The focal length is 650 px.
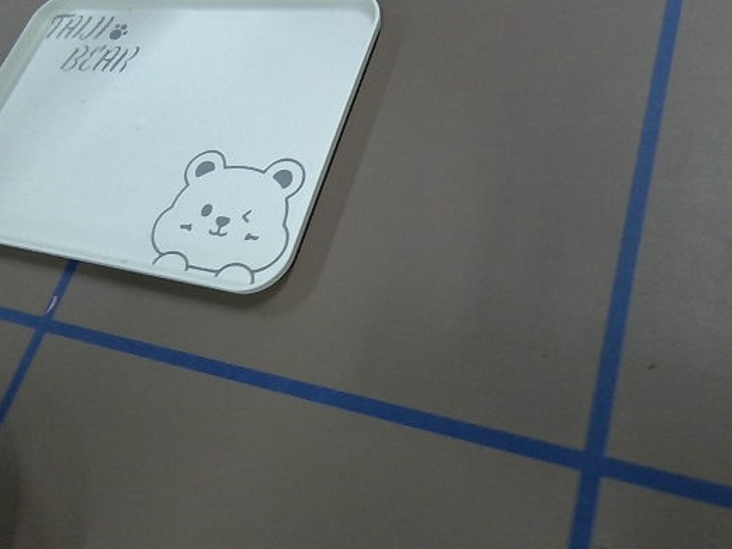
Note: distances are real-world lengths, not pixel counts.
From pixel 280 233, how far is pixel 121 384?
0.148m

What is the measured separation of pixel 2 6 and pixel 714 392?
75.6 cm

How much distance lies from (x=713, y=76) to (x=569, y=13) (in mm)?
109

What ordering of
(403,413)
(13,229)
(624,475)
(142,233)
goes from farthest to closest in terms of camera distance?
(13,229)
(142,233)
(403,413)
(624,475)

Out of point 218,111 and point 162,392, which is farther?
point 218,111

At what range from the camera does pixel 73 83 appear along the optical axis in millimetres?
594

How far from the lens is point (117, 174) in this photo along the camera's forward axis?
1.727ft

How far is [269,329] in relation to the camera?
425mm

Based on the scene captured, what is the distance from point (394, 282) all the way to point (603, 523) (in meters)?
0.177

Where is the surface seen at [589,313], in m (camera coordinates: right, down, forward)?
(0.125, 0.022, 0.364)

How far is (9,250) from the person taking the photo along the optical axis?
532mm

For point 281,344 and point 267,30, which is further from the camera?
point 267,30

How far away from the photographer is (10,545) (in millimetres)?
420

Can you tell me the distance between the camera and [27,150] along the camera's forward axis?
57.4 centimetres

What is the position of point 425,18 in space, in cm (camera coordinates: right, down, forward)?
(4.5, -19.6, 49.3)

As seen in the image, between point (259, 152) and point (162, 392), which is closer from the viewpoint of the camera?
point (162, 392)

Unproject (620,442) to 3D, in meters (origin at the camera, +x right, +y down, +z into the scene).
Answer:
(0.130, 0.086, 0.333)

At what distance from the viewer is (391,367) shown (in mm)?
388

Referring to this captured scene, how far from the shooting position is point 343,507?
36.3 cm

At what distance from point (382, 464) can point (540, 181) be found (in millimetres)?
197

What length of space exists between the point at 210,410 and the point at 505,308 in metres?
0.195

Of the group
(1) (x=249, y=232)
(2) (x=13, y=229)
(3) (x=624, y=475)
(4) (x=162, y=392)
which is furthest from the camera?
(2) (x=13, y=229)

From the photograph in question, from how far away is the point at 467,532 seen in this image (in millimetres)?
339
